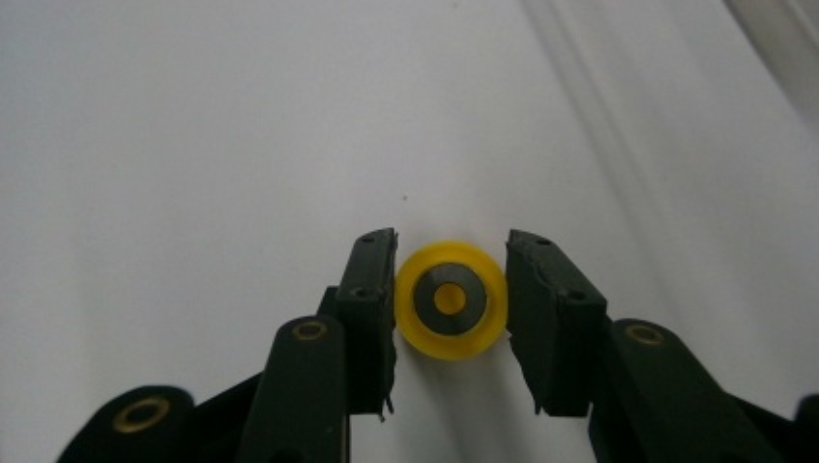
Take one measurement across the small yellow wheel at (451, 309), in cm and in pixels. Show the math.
Physical size ≈ 2.5 cm
Endpoints: (451, 242), (451, 359)
Apparent size = 359 − 242 = 117 px
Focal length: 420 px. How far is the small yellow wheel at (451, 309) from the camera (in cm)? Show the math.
Depth = focal length × physical size / apparent size = 420 × 2.5 / 117 = 9.0 cm
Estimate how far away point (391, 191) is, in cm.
13.0
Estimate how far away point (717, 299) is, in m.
0.12
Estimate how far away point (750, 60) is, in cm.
13.4
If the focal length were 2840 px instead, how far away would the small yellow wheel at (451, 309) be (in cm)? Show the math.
Depth = focal length × physical size / apparent size = 2840 × 2.5 / 117 = 60.7 cm
